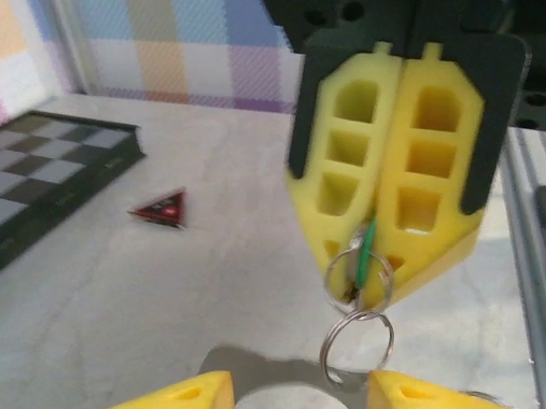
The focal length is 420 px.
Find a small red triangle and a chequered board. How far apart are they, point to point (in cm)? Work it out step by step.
Small red triangle: at (167, 209), depth ≈ 44.3 cm
Chequered board: at (9, 168), depth ≈ 45.3 cm
Difference across the image ≈ 18.2 cm
Depth difference = 45.3 − 44.3 = 1.0 cm
Total distance = √(difference across the image² + depth difference²) = √(18.2² + 1.0²) = 18.2 cm
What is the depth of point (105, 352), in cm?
31.5
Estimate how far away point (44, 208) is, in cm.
41.5
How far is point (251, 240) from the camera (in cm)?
41.3
